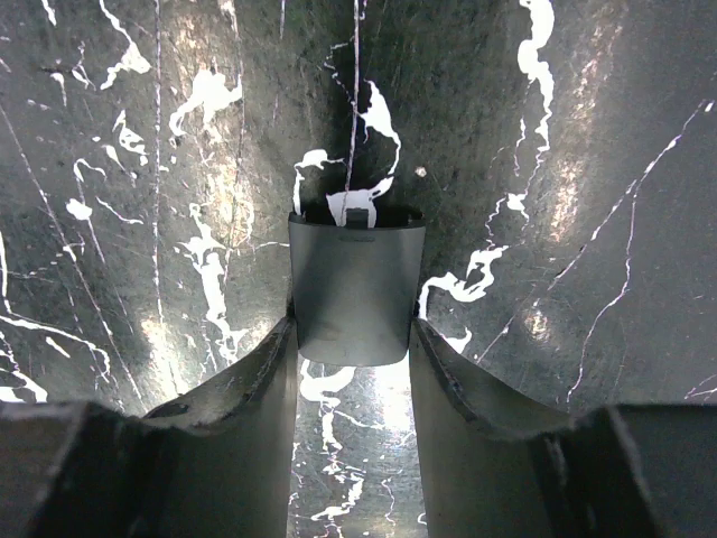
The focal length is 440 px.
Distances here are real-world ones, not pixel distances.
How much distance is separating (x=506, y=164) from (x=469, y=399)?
6.6 cm

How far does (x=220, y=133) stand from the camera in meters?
0.11

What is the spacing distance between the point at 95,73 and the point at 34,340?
0.351 ft

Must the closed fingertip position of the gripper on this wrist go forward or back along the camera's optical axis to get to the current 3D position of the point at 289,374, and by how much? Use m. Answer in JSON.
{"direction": "back", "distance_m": 0.034}

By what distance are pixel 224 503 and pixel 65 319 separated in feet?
0.41

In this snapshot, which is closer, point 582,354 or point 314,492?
point 582,354

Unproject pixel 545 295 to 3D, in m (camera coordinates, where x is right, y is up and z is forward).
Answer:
(0.059, -0.007, 0.141)

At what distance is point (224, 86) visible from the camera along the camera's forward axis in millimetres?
106

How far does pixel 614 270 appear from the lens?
0.443 feet

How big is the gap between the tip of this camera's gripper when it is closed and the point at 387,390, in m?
0.04

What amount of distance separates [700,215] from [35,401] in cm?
24.9

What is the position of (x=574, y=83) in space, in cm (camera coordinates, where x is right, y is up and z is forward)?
(5.0, 4.5, 10.4)

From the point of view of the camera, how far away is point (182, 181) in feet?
0.40

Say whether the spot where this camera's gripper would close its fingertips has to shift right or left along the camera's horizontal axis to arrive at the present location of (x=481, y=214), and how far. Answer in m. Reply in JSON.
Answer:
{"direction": "right", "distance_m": 0.035}

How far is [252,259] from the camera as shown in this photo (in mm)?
136

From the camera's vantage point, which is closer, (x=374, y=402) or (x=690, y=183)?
(x=690, y=183)

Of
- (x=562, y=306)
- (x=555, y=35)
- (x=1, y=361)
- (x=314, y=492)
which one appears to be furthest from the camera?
(x=314, y=492)

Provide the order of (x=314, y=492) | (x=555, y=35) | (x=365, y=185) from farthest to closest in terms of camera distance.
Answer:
1. (x=314, y=492)
2. (x=365, y=185)
3. (x=555, y=35)

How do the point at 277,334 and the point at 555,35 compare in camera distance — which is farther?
the point at 277,334

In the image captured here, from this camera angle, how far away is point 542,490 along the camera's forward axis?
0.05 m

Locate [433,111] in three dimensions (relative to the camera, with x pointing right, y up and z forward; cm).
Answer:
(1.7, 4.0, 10.8)

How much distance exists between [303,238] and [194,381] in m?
0.09

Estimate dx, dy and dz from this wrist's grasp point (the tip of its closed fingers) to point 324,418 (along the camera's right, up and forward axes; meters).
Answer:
(-0.014, -0.041, 0.033)

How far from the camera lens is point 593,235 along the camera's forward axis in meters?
0.13

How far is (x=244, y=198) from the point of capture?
0.12m

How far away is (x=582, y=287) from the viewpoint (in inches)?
5.47

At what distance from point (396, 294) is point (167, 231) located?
71 mm
